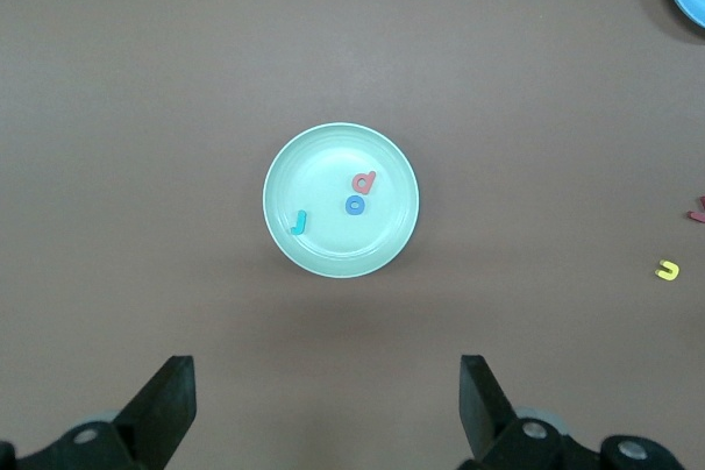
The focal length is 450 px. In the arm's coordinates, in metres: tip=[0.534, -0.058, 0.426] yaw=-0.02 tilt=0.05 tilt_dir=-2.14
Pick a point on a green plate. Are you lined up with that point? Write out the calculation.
Green plate: at (329, 161)
Spot straight below the gripper: (358, 199)
Offset right in the image: about -0.037 m
Offset up in the image: about 0.051 m
Image right, in the arm's axes = (cos(yaw), sin(yaw)) = (cos(-0.02), sin(-0.02)) = (1.000, -0.020)
Image up, in the arm's axes = (-sin(yaw), cos(yaw)) = (0.020, 1.000)
Move = offset right * image right + offset up * image up = -0.037 * (1.000, -0.020) + 0.051 * (0.020, 1.000) = (-0.036, 0.052) m
New position = tip + move = (0.534, -0.058) + (-0.036, 0.052) = (0.498, -0.006) m
Distance to move = sqrt((-0.036)^2 + 0.052^2) = 0.063 m
Lined up (within 0.02 m)? 0.063 >= 0.02, so no
